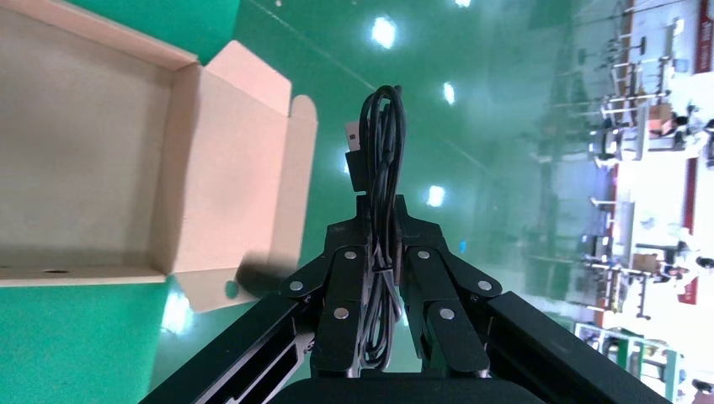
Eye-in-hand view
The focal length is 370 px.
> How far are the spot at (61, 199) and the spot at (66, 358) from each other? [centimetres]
14.9 cm
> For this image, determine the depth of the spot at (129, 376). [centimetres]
37.7 cm
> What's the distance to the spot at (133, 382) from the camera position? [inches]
15.0 in
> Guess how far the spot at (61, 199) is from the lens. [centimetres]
32.8 cm
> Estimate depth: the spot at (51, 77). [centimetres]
31.8 cm
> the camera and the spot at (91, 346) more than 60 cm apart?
No
